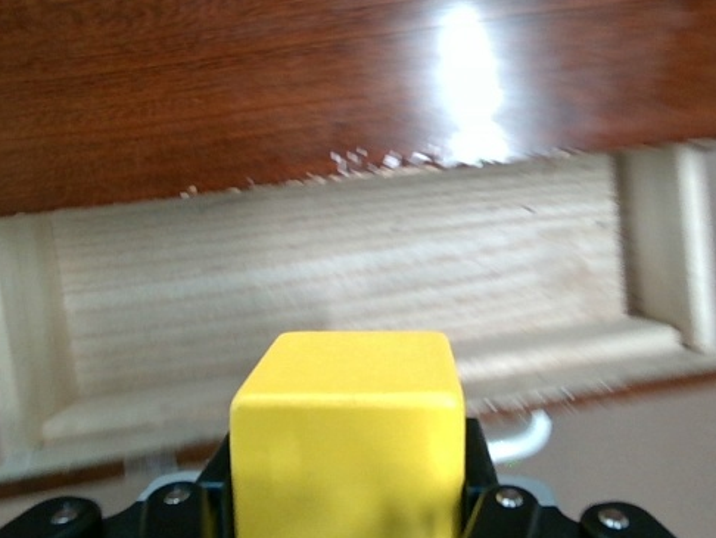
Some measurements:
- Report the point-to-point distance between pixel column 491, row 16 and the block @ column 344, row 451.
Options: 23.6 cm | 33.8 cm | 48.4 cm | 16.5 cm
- 16.5 cm
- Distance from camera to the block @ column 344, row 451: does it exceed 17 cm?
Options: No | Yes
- No
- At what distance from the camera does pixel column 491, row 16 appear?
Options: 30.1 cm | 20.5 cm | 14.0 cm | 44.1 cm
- 20.5 cm
